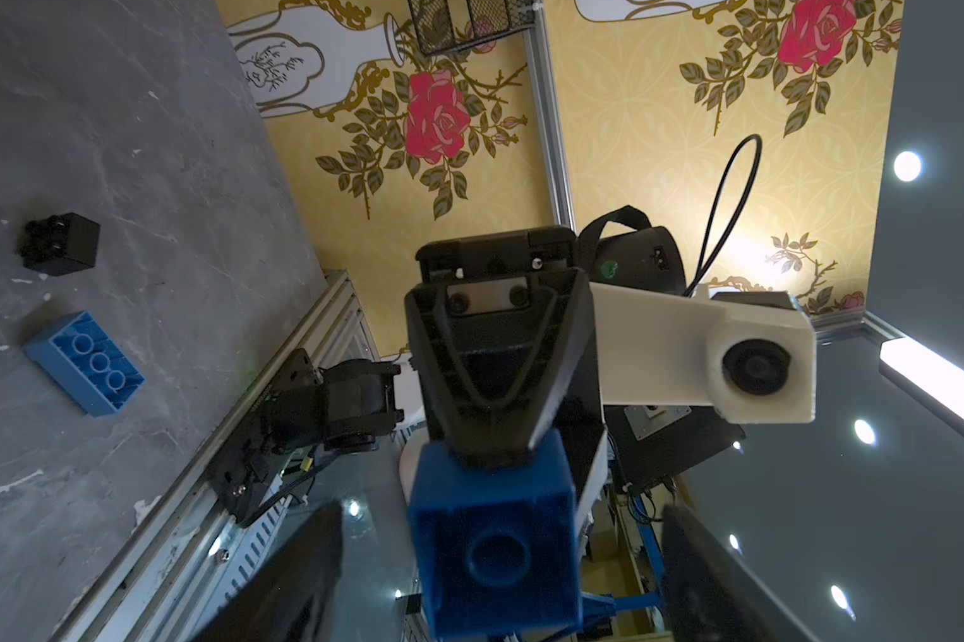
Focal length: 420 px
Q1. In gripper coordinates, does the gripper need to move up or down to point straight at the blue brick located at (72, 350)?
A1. down

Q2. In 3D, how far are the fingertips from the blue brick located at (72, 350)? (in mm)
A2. ~332 mm

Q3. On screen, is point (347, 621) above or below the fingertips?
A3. below

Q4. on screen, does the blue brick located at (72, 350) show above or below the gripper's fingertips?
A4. above

